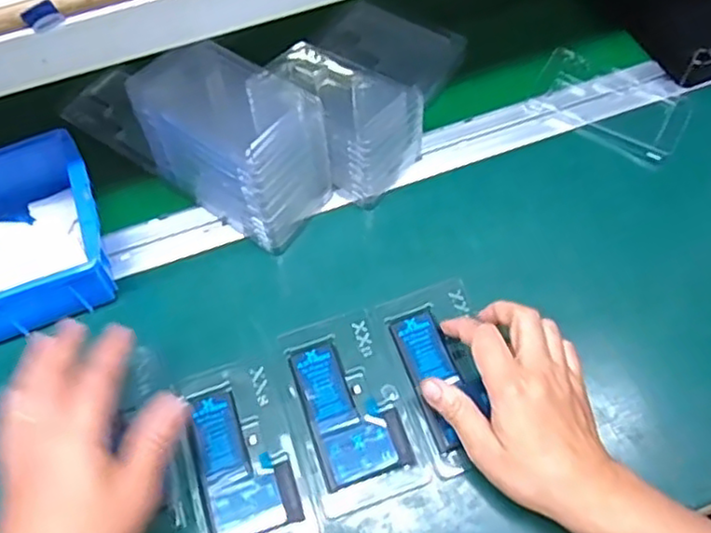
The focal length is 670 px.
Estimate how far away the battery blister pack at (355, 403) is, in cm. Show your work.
Edges: (319, 323), (380, 502)
Physical span ≈ 13.1 cm
Span in pixels = √((380 − 319)² + (502 − 323)²) = 189 px
Distance from the camera = focal length × physical span ÷ span in pixels = 670 × 13.1 ÷ 189 = 46.4 cm
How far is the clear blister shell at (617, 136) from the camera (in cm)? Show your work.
Edges: (537, 78), (680, 139)
Physical span ≈ 13.7 cm
Span in pixels = √((680 − 537)² + (139 − 78)²) = 155 px
Distance from the camera = focal length × physical span ÷ span in pixels = 670 × 13.7 ÷ 155 = 59.2 cm
